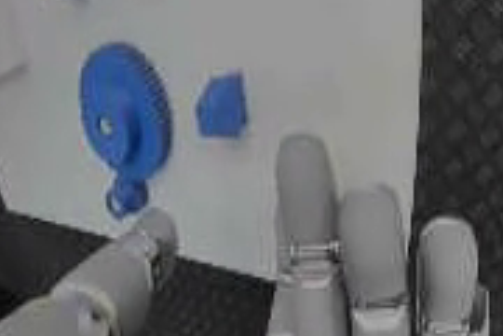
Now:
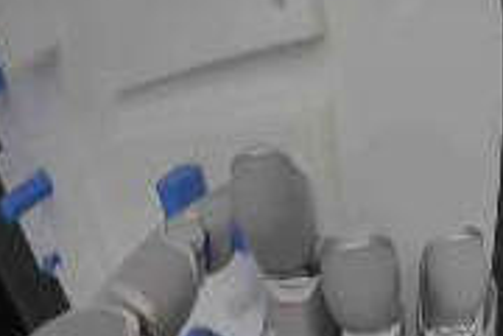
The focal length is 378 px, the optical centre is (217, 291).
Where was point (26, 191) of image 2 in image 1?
out of view
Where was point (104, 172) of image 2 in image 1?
out of view
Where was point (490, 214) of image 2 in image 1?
out of view
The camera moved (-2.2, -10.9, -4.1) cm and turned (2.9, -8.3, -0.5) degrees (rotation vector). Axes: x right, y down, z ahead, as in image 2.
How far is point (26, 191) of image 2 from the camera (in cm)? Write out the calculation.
Same point in image 1: out of view, so can't triangulate
Depth ≈ 22.8 cm
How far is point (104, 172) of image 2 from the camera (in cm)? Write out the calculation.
Same point in image 1: out of view, so can't triangulate
Depth ≈ 21.0 cm
